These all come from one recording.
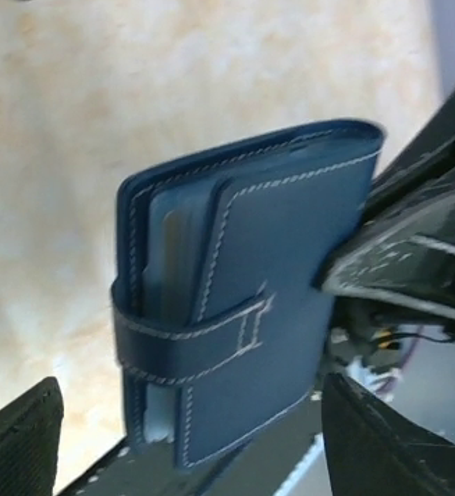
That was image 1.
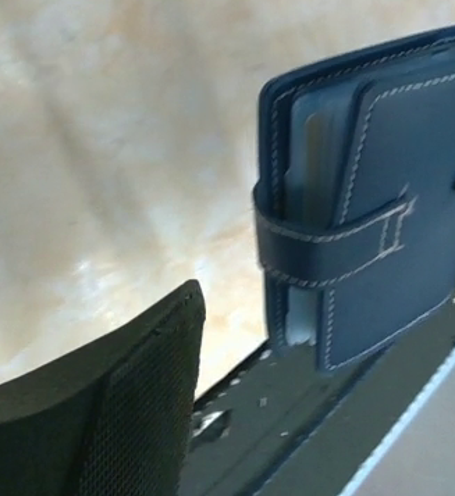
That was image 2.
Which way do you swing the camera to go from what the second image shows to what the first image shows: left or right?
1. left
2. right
2
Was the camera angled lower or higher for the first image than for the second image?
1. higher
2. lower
1
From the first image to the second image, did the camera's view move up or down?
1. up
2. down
2
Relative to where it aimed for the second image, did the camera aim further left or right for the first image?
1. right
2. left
1
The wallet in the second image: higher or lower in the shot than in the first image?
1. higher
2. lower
1
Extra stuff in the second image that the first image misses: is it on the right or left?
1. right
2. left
2
